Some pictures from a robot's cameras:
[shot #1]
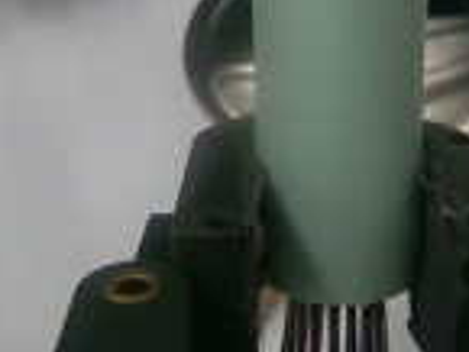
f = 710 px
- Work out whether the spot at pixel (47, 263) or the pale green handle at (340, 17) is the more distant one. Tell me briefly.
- My answer is the spot at pixel (47, 263).
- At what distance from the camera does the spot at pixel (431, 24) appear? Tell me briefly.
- It's roughly 30.3 cm from the lens.
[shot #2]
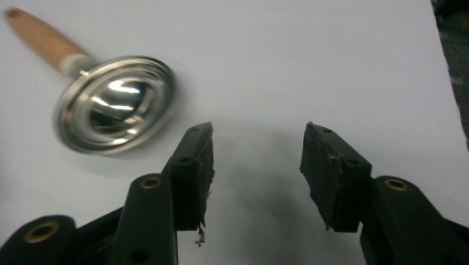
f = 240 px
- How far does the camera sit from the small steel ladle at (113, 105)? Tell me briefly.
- Close to 14.3 cm.
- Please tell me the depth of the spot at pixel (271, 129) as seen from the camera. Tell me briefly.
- Somewhere near 14.1 cm.
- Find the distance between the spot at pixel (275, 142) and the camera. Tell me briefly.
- Approximately 13.8 cm.
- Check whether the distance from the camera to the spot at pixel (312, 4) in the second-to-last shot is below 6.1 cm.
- no
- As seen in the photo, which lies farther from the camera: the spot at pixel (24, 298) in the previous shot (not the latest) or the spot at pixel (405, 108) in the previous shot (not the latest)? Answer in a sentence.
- The spot at pixel (24, 298) in the previous shot (not the latest) is the more distant one.
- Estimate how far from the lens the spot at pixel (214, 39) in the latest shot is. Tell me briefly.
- Estimated at 18.2 cm.
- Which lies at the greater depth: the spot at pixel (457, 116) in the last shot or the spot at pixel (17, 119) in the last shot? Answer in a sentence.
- The more distant is the spot at pixel (17, 119) in the last shot.
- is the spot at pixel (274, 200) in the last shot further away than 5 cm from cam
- yes
